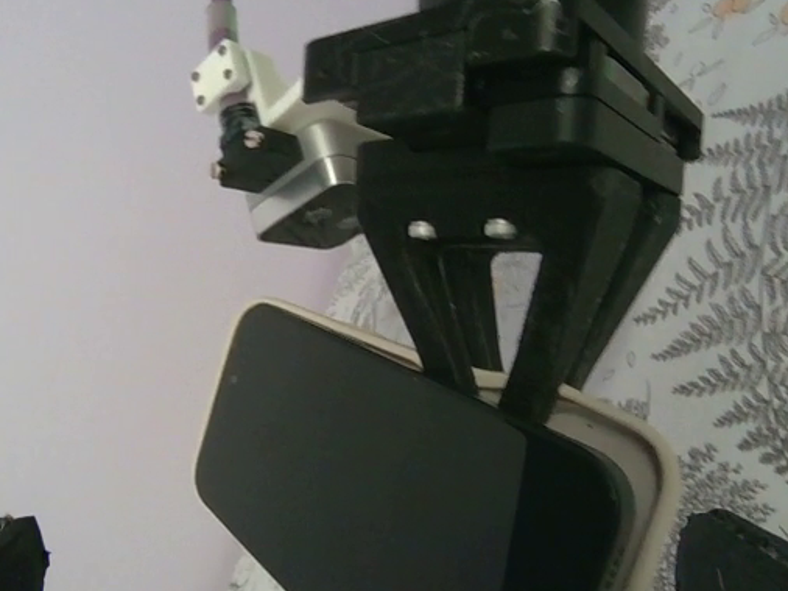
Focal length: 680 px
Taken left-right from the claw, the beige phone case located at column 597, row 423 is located 5cm to the right.
